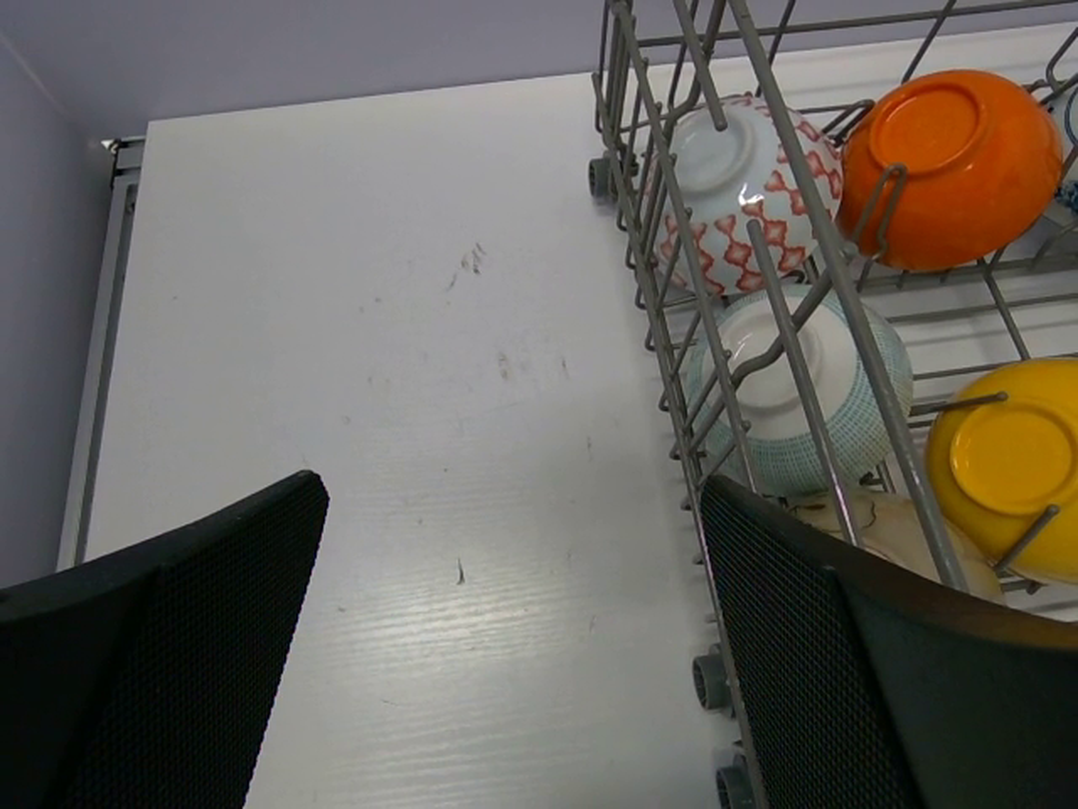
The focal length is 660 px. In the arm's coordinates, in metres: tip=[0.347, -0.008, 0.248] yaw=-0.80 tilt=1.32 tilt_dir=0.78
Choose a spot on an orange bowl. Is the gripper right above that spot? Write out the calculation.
Orange bowl: pixel (952, 167)
Where the gripper would land: (533, 623)
Error right in the image ≈ 0.215 m
Error up in the image ≈ 0.210 m
Image right, in the arm's axes = (cos(yaw), sin(yaw)) = (cos(-0.80), sin(-0.80)) = (0.697, -0.717)
Image up, in the arm's axes = (-sin(yaw), cos(yaw)) = (0.717, 0.697)
Move = error right * image right + error up * image up = 0.215 * (0.697, -0.717) + 0.210 * (0.717, 0.697) = (0.300, -0.008) m
New position = tip + move = (0.347, -0.008) + (0.300, -0.008) = (0.647, -0.016) m
Length of the move = sqrt(0.300^2 + (-0.008)^2) = 0.300 m
Lined up (within 0.02 m)? 0.300 >= 0.02, so no
